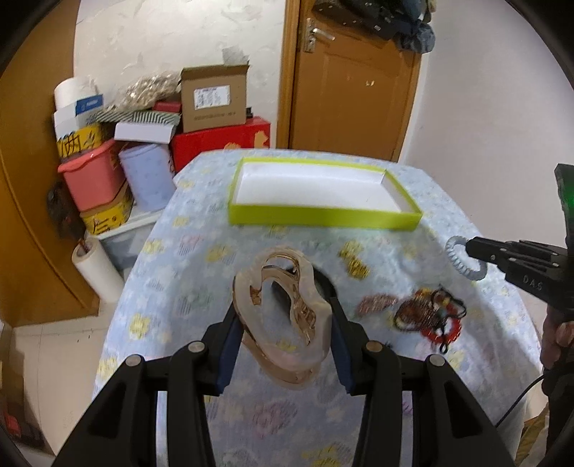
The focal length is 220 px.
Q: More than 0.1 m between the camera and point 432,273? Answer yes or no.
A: Yes.
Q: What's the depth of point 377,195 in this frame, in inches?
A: ~14.3 in.
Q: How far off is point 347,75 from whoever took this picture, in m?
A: ~0.823 m.
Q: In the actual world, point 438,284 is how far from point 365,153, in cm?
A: ~121.5 cm.
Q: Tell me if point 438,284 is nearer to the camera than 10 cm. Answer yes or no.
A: No.
